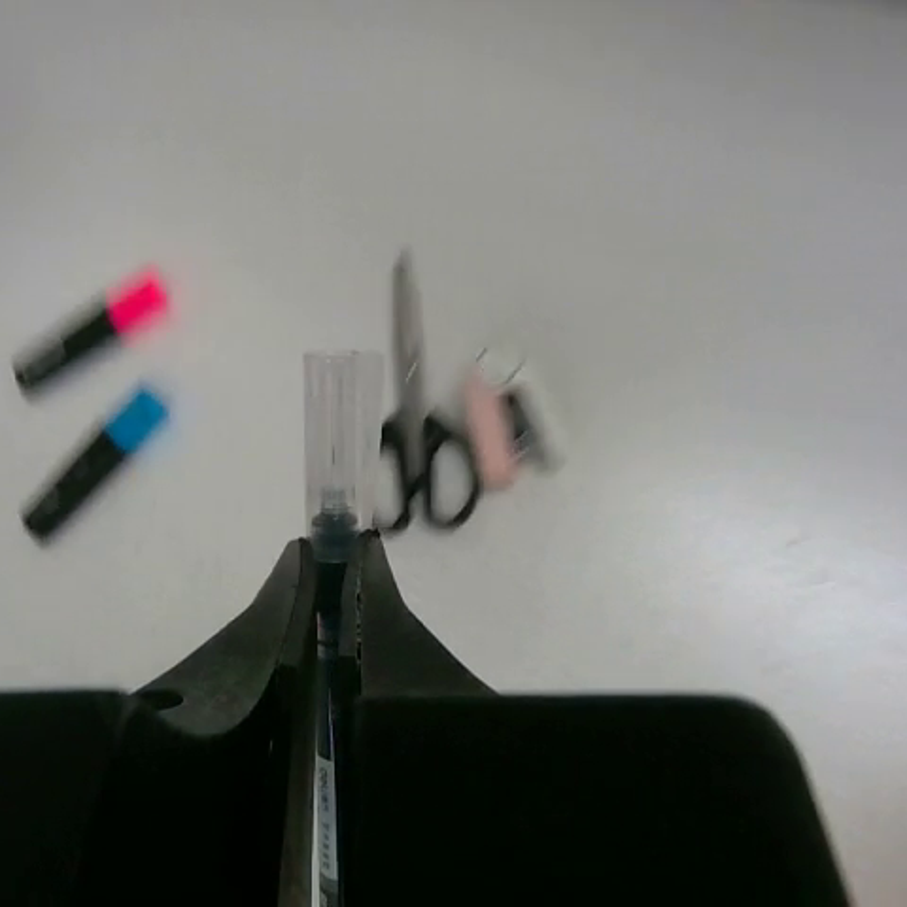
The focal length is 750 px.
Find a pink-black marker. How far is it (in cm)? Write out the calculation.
Location: (118, 312)
Opposite edges: (15, 375), (164, 285)
Span in pixels = sqrt((164 - 15)^2 + (375 - 285)^2) = 174 px
Physical span ≈ 10.2 cm
Depth = focal length * physical span / span in pixels = 750 * 10.2 / 174 = 44.0 cm
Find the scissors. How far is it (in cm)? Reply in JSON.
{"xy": [414, 435], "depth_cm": 37.6}
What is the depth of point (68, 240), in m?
0.474
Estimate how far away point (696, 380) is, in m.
0.353
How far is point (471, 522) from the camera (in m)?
0.362
